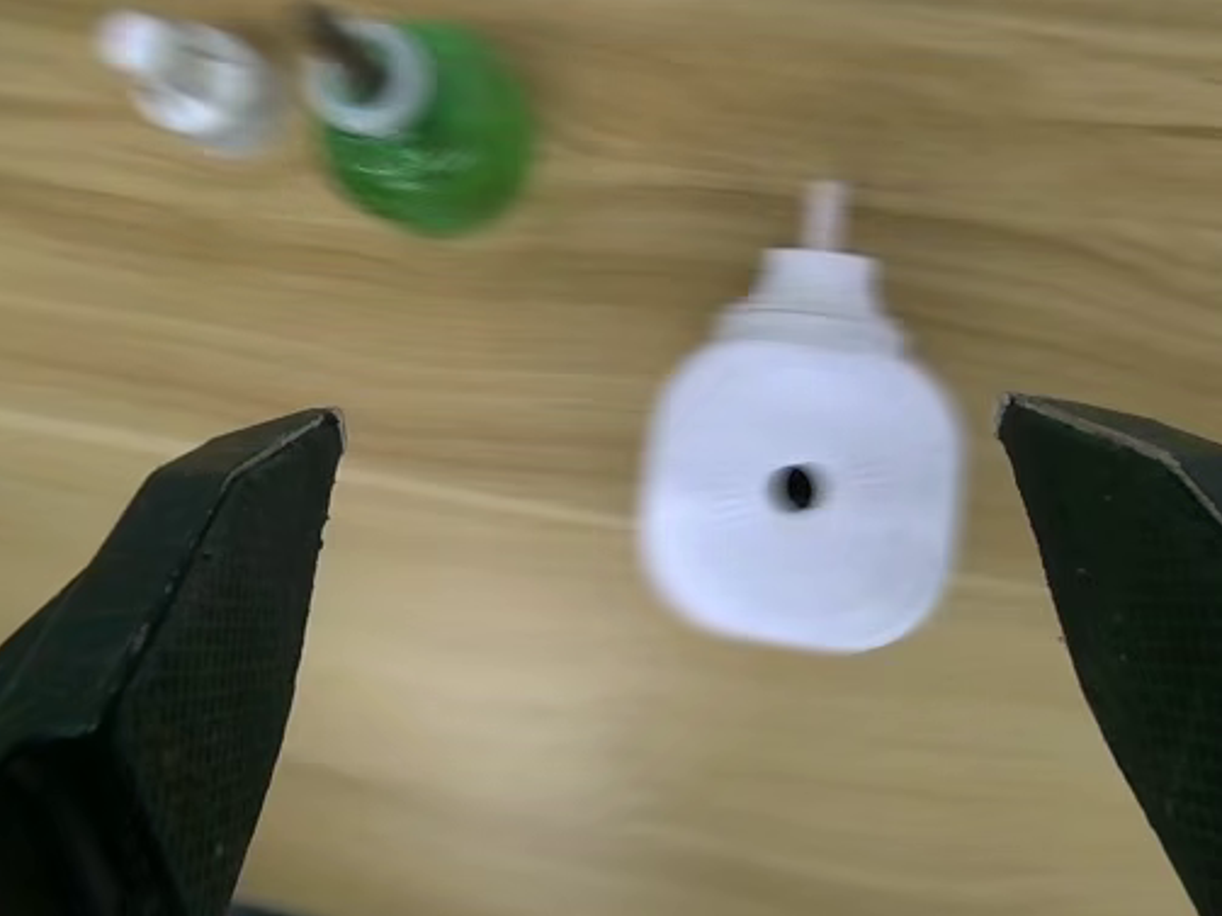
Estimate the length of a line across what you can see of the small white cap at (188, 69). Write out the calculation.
True size ≈ 2.5 cm
Opposite edges: (165, 128), (206, 24)
Size in the image = sqrt((206 - 165)^2 + (128 - 24)^2) = 112 px
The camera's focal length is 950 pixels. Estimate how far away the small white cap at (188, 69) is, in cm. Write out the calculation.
Depth = focal length * true size / size in the image = 950 * 2.5 / 112 = 21.2 cm
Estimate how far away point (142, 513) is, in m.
0.071
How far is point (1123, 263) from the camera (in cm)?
19.7
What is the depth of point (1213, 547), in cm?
6.9
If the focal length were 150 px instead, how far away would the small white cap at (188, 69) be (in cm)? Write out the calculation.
Depth = focal length * true size / size in the image = 150 * 2.5 / 112 = 3.3 cm
